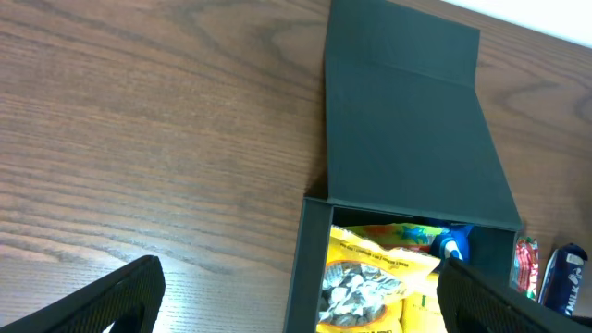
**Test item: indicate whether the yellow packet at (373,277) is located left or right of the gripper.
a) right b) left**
a)

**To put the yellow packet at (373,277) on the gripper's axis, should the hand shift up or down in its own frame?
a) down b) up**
a)

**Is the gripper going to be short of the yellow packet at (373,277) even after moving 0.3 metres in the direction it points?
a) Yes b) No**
b)

